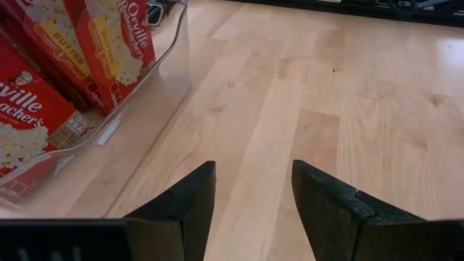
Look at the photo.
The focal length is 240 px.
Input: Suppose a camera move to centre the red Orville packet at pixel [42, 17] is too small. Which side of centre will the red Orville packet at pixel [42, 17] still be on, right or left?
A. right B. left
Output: B
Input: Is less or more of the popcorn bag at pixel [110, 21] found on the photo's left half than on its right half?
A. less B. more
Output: B
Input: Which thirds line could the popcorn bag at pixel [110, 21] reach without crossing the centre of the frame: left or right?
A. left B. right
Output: A
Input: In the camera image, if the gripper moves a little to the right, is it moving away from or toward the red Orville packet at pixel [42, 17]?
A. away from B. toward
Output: A
